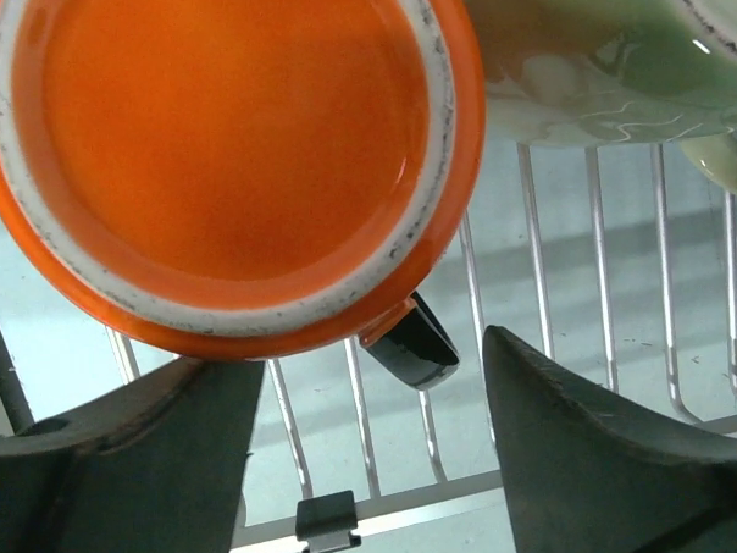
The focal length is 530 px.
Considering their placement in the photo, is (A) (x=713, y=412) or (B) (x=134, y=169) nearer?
(B) (x=134, y=169)

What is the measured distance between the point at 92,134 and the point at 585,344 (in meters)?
0.21

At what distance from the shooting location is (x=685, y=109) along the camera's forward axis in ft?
0.30

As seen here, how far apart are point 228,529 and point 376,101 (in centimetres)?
10.3

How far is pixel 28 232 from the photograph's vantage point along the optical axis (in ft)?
0.28

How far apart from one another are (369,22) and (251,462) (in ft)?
0.66

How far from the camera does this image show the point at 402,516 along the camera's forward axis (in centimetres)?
16.6

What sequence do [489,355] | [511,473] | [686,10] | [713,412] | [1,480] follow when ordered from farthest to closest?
1. [713,412]
2. [489,355]
3. [511,473]
4. [686,10]
5. [1,480]

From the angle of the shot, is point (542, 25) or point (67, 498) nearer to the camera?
point (67, 498)

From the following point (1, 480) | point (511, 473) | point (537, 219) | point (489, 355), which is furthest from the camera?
point (537, 219)

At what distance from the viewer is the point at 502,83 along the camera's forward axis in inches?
4.39

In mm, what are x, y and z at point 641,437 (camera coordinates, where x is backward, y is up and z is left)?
(-70, -22, -37)

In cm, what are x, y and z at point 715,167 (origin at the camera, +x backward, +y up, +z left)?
(-15.3, 3.2, -10.3)

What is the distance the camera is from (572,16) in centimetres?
8.6

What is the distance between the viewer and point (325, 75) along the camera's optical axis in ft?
0.27

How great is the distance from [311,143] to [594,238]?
0.569ft

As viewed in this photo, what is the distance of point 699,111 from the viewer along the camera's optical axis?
0.303 ft

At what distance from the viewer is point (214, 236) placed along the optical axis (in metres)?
0.09

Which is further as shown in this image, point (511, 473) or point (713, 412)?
point (713, 412)

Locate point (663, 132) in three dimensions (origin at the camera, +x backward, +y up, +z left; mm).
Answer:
(-105, 29, -60)

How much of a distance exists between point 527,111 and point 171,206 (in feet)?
0.26

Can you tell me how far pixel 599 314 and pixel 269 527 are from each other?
0.16 meters

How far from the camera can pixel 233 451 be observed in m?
0.13
